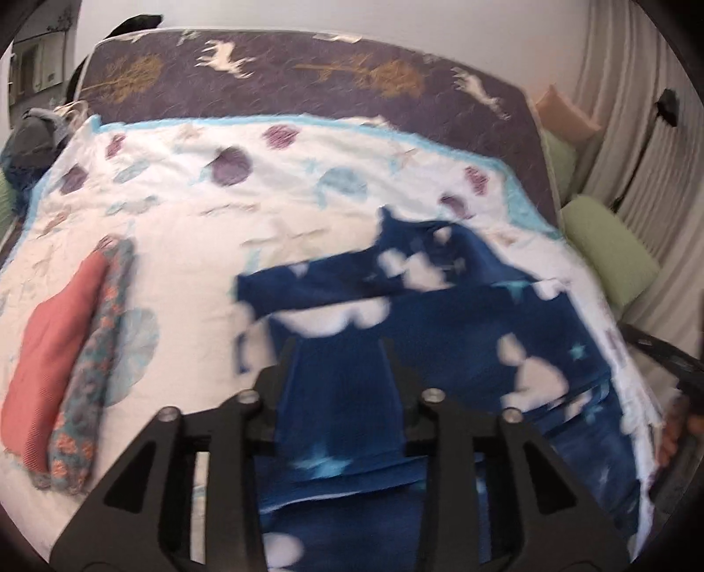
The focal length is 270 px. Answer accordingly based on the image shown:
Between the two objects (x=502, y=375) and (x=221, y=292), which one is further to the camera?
(x=221, y=292)

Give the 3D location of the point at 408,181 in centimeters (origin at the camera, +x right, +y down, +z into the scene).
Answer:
(15.6, -23.2, 60.5)

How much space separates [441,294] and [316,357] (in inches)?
4.74

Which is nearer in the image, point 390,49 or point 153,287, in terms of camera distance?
point 153,287

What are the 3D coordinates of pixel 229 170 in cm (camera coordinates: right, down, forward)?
(-24.1, -23.2, 51.1)

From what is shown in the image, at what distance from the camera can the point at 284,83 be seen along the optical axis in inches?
25.91

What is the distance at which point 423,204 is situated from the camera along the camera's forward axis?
596 millimetres

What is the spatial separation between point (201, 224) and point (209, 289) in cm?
14.2

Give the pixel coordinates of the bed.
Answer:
(308, 211)

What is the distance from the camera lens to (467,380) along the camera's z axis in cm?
16.9

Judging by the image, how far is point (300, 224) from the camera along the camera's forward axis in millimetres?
357

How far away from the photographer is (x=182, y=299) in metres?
0.237

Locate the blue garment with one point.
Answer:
(462,325)

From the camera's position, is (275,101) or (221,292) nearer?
(221,292)

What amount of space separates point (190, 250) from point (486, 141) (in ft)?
3.087

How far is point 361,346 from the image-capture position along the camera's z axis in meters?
0.182

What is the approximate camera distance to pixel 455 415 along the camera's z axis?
65mm

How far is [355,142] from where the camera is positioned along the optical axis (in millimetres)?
600

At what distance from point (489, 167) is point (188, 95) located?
3.202ft
